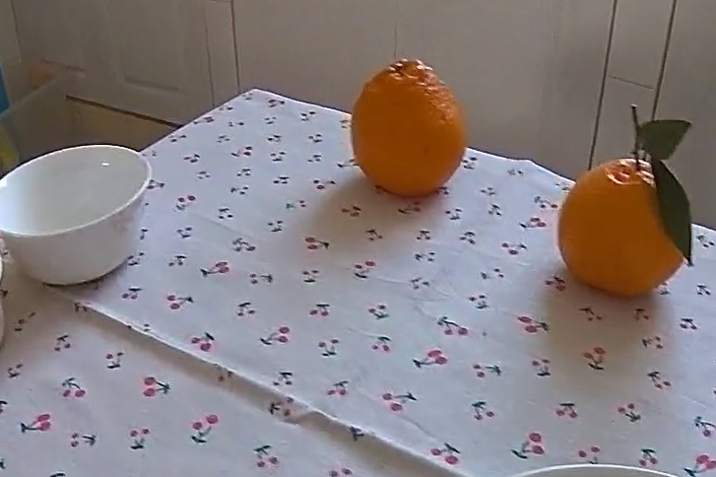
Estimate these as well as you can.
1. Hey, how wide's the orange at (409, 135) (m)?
roughly 0.084 meters
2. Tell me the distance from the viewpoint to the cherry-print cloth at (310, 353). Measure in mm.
roughly 392 millimeters
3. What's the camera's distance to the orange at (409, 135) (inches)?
roughly 18.7 inches
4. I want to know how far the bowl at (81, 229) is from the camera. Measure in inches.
roughly 14.9 inches
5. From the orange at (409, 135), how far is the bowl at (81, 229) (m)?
roughly 0.219 meters
